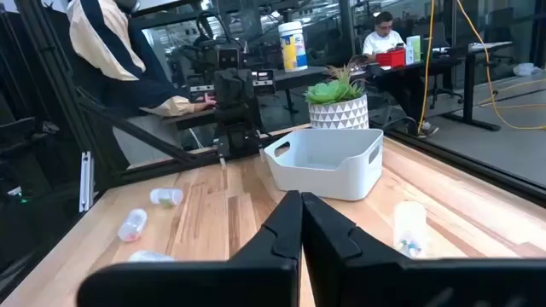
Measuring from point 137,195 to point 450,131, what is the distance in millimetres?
3381

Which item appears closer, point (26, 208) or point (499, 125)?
point (26, 208)

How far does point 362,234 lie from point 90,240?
0.575 m

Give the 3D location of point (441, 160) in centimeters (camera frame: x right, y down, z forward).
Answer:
(32.5, 1.3, 54.5)

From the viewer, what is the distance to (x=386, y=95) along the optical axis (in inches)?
128.33

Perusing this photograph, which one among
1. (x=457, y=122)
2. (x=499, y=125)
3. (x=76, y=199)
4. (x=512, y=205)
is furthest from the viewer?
(x=457, y=122)

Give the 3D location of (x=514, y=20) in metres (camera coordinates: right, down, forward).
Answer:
(3.139, -1.775, 3.632)

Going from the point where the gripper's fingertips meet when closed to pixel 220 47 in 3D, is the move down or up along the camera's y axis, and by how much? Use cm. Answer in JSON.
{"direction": "up", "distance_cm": 25.1}

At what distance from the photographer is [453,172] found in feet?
1.603

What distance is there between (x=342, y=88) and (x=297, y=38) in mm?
776

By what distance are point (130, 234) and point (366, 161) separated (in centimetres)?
41.2

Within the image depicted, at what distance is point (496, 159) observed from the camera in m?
2.386

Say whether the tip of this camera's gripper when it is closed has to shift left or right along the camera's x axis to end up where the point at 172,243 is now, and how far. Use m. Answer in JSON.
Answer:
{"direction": "left", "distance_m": 0.179}

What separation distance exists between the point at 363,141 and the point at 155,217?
42.7 cm

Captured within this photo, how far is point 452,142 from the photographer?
112.20 inches

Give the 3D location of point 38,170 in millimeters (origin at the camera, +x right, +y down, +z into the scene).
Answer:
(-681, 45, 781)

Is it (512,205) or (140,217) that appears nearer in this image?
(512,205)

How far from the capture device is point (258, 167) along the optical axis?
2.247 feet

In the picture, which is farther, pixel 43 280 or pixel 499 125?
pixel 499 125

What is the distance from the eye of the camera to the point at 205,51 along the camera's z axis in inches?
24.58

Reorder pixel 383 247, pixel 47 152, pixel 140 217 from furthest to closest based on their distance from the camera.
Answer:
1. pixel 47 152
2. pixel 140 217
3. pixel 383 247

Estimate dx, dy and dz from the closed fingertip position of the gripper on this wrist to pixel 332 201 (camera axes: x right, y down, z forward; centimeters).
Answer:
(8.3, 6.2, 36.3)

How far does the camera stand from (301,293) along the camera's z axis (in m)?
0.307

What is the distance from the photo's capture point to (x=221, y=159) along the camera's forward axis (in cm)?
74.7

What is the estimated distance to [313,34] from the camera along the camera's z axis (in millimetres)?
3273

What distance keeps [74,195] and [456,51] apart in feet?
10.905

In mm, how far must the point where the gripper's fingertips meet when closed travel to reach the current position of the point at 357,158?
329
